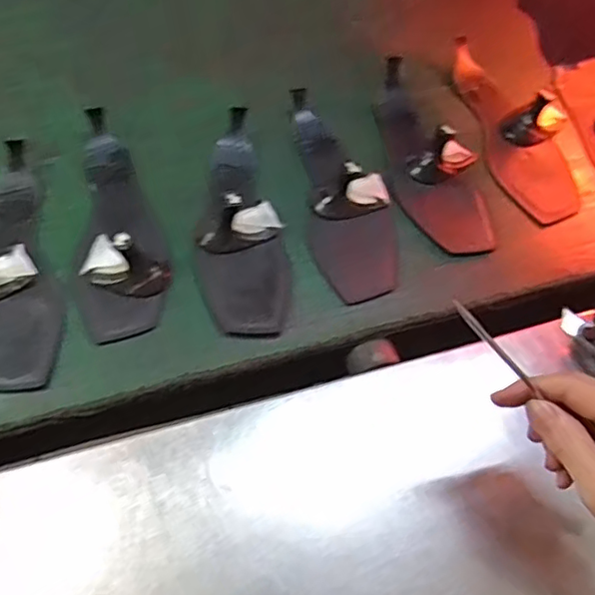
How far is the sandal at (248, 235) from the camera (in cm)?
53.5
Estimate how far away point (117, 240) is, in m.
0.509
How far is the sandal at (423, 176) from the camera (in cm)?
59.2
